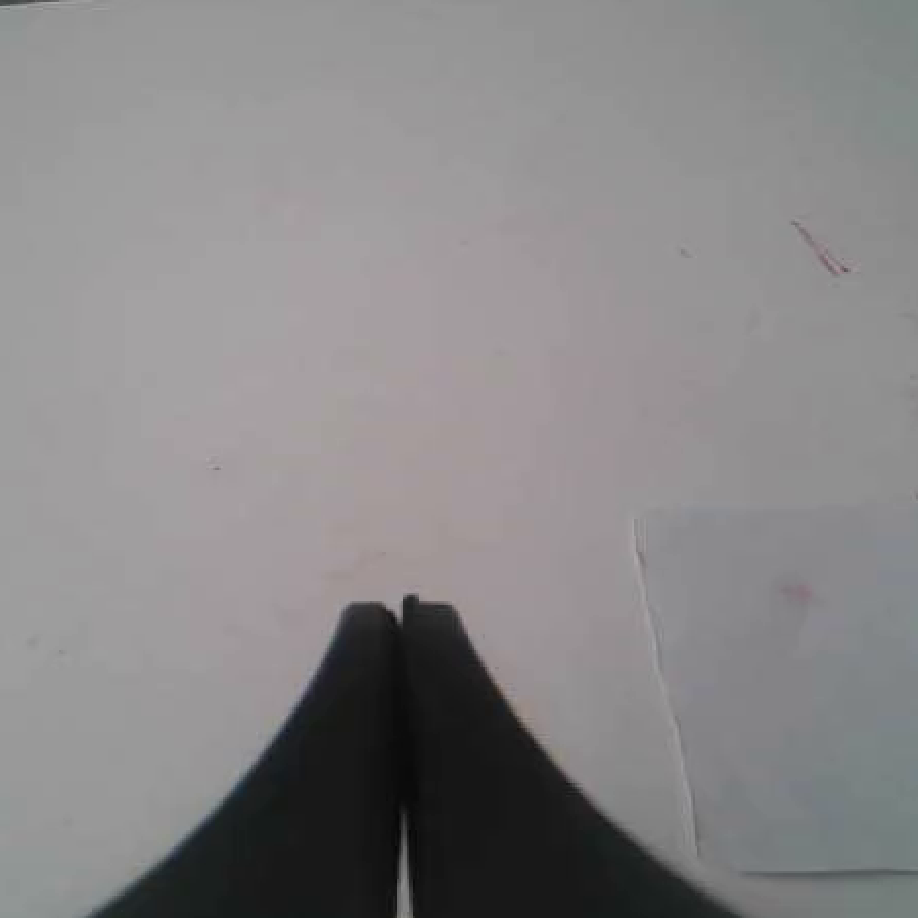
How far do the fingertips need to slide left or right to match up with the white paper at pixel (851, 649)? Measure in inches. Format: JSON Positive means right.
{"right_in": 4.7}

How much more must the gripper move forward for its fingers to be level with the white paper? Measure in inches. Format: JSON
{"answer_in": 4.9}

